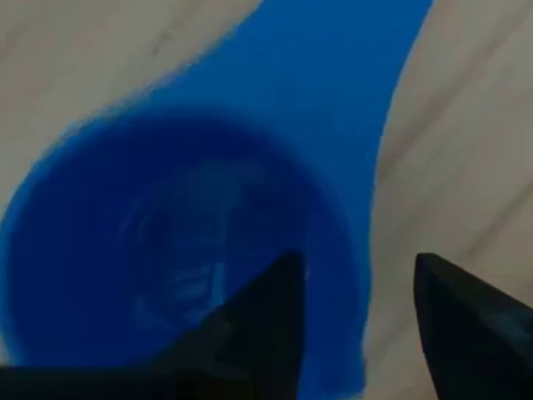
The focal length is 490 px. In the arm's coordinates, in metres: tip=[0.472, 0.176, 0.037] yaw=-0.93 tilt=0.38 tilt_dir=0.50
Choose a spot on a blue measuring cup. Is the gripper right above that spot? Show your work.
Blue measuring cup: at (210, 177)
Going straight down, the gripper lands at: (351, 262)
Gap right in the picture ≈ -0.041 m
Gap up in the picture ≈ 0.025 m
Picture right, in the arm's axes = (cos(yaw), sin(yaw)) = (cos(-0.93), sin(-0.93)) = (0.598, -0.802)
Picture up, in the arm's axes = (-sin(yaw), cos(yaw)) = (0.802, 0.598)
Move = gap right × picture right + gap up × picture up = -0.041 × (0.598, -0.802) + 0.025 × (0.802, 0.598) = (-0.004, 0.048) m
Goal = tip + move = (0.472, 0.176) + (-0.004, 0.048) = (0.468, 0.224) m
Length of the move = √((-0.004)² + 0.048²) = 0.048 m
Lined up (within 0.02 m)? 0.048 ≥ 0.02, so no
